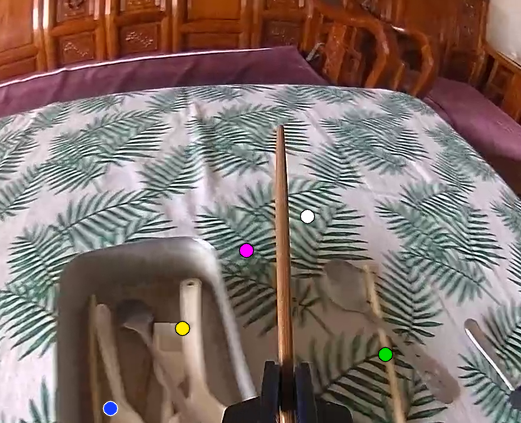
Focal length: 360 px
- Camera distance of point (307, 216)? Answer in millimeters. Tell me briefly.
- 390 mm or so.
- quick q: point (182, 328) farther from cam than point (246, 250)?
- Nope.
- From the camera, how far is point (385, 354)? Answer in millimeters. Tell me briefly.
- Around 273 mm.
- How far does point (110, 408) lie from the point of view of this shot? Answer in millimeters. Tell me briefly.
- It's about 216 mm away.
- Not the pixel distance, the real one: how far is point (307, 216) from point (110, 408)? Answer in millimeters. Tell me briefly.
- It comes to 270 mm.
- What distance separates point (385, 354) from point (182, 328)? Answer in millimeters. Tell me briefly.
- Best guess: 167 mm.
